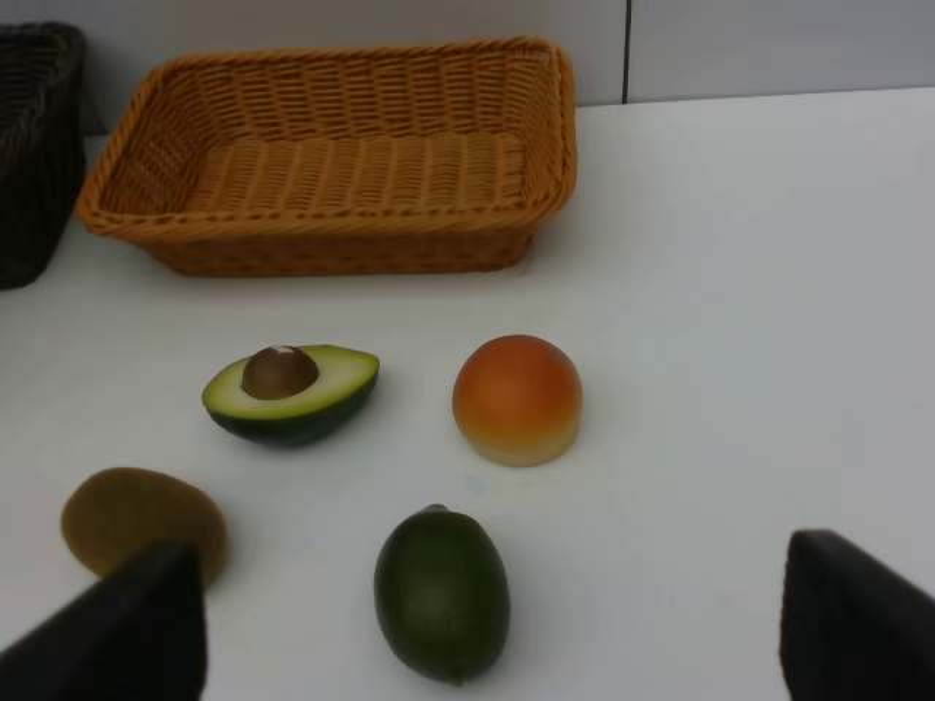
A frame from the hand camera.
Relative to the gripper, how far over to the left or right is the light orange basket at (338,241)? 68 mm left
What's the depth to the light orange basket at (338,241)? 524 mm
